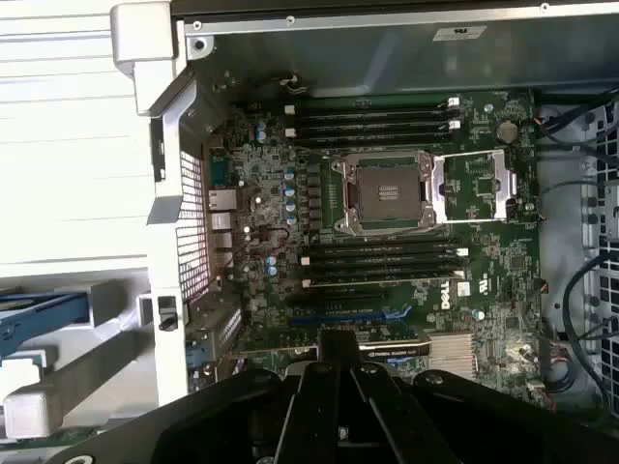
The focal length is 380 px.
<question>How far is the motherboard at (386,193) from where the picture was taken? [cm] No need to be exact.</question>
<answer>35</answer>
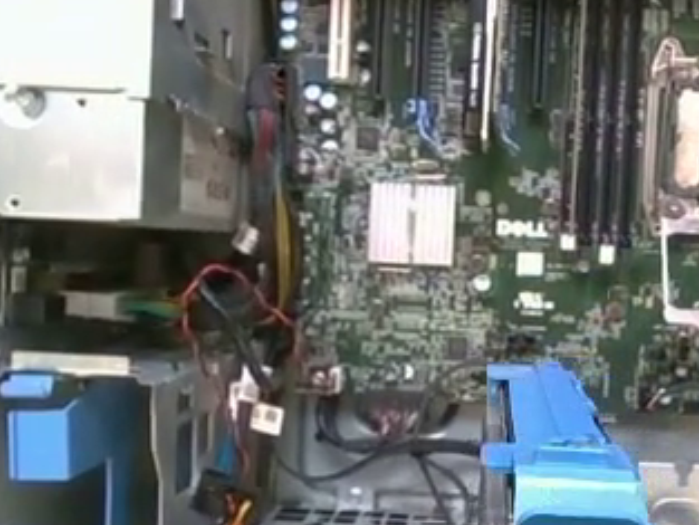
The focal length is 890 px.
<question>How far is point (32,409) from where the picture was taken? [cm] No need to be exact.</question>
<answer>35</answer>
